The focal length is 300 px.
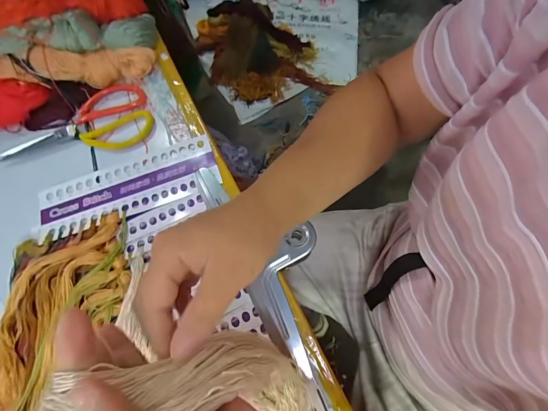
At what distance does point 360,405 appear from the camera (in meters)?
0.430

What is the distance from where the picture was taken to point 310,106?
3.864 ft

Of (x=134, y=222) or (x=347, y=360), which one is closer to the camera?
(x=134, y=222)

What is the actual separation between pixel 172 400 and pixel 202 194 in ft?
0.948

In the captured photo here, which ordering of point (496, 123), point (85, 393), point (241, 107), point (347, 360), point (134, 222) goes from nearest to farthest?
point (85, 393) → point (496, 123) → point (134, 222) → point (347, 360) → point (241, 107)

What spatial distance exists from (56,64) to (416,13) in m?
1.388

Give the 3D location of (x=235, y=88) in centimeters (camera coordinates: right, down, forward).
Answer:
(-15.0, -46.0, 119.3)

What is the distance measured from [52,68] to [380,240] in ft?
1.794

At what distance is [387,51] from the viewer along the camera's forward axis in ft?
4.192

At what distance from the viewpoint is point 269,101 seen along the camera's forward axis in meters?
1.179

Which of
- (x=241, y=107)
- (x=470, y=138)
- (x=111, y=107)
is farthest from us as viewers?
(x=241, y=107)

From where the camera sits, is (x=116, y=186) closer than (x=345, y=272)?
Yes

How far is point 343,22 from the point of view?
129.0 centimetres

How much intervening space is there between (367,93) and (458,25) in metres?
0.093

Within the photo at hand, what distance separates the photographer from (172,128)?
0.460 m

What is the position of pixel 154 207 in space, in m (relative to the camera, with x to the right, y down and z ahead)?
(-0.161, 0.002, 0.418)

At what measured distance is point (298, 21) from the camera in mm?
1306

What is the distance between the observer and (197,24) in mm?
1300

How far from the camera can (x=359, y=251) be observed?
18.90 inches

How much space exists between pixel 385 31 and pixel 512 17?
1.270m

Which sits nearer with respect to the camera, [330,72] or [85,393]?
[85,393]

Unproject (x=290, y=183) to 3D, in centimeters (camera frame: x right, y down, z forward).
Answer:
(1.5, -2.0, 26.2)

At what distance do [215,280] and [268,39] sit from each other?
4.005 feet
